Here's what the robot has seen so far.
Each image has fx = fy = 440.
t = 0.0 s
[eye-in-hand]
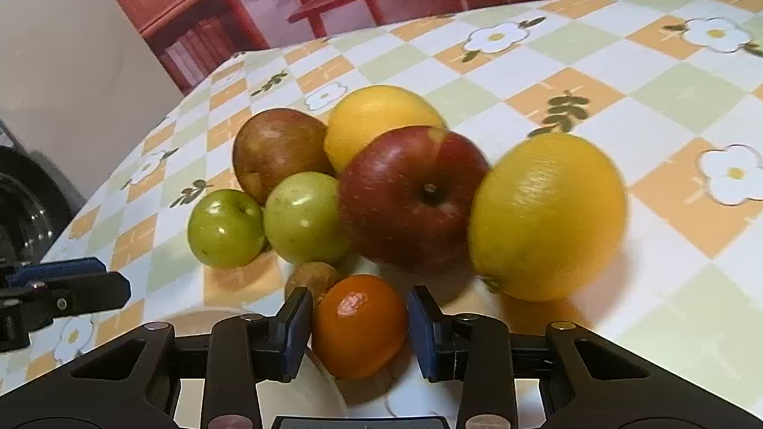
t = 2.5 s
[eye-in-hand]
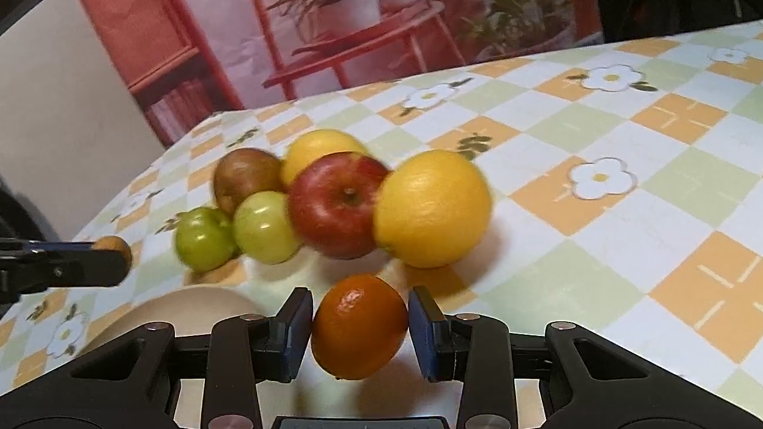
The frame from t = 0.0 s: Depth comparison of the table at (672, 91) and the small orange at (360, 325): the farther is the table.
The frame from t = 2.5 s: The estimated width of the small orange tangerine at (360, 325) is 3 cm.
